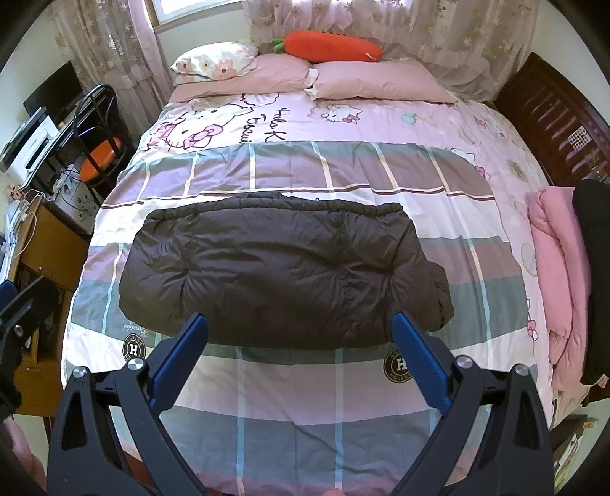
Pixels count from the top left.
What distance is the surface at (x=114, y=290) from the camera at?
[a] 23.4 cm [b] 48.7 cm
[b]
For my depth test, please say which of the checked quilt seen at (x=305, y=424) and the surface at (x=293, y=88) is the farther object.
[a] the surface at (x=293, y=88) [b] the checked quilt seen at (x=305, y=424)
[a]
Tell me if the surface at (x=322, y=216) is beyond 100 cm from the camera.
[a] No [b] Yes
[a]
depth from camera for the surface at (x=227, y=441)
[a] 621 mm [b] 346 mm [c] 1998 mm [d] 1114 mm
[b]
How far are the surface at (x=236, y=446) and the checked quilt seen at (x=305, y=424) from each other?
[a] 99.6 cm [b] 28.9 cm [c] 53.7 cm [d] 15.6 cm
[d]
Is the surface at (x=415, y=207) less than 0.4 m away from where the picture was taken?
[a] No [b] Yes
[a]
